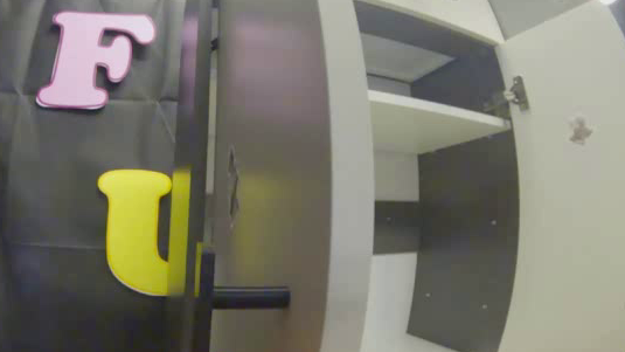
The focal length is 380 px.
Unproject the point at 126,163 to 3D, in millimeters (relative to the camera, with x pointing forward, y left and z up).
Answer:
(718, 390, 32)

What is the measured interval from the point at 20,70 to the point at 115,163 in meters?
0.360

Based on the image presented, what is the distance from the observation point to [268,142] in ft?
0.620

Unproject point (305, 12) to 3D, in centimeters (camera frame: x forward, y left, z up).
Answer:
(14.0, -0.2, 7.5)

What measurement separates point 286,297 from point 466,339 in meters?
0.644

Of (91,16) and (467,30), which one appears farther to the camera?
(91,16)

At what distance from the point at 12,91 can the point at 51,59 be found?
0.451 ft

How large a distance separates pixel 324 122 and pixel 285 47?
63 mm

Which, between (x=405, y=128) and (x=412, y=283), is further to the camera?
(x=412, y=283)

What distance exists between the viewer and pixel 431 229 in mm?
767

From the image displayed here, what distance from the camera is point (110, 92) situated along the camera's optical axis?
72.9 centimetres

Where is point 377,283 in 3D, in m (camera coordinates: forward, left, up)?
(0.750, -0.148, -0.248)

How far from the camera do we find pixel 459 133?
2.071 feet

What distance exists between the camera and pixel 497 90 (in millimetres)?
599

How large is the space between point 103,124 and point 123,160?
10.6 centimetres

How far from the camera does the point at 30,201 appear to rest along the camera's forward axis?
0.597m

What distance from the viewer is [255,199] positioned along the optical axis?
204 mm

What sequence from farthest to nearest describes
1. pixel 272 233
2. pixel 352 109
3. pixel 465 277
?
pixel 465 277 → pixel 272 233 → pixel 352 109

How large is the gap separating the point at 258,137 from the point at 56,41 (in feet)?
2.740

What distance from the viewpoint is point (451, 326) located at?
0.662 meters

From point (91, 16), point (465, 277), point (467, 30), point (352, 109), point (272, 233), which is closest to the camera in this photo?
point (352, 109)

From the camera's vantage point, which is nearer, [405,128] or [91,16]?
[405,128]

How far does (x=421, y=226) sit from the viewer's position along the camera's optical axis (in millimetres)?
800
